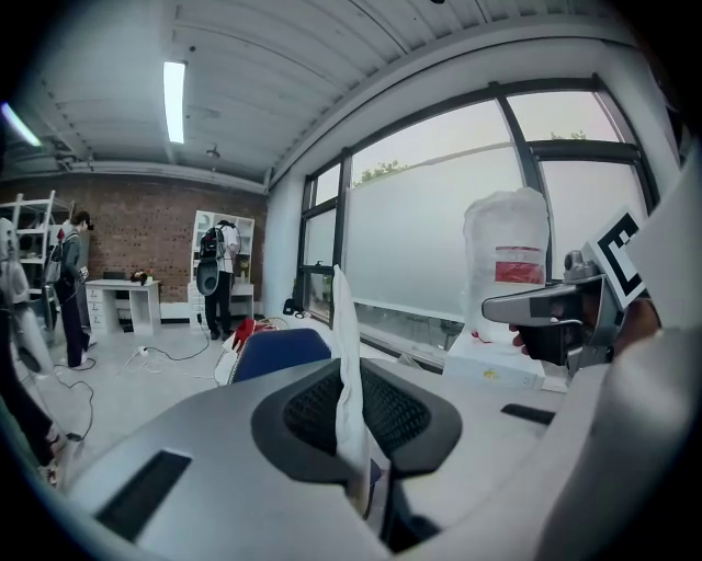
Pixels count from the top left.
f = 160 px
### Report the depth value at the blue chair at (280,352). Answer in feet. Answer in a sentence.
Looking through the camera, the blue chair at (280,352) is about 1.9 ft away.

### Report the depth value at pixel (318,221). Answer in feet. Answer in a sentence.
Looking through the camera, pixel (318,221) is about 7.7 ft away.

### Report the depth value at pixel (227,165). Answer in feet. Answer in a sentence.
Looking through the camera, pixel (227,165) is about 8.0 ft away.

